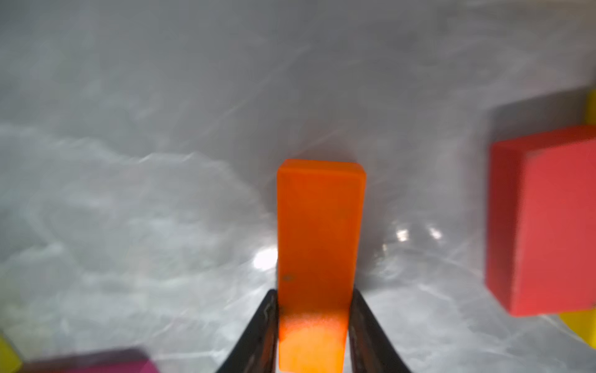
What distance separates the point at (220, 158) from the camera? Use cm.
8.5 cm

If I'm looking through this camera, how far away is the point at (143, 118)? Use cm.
8.3 cm

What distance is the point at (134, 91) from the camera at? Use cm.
8.0 cm

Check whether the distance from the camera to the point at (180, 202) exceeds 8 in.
nope

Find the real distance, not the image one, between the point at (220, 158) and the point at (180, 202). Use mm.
28 mm

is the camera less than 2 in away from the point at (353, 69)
nope

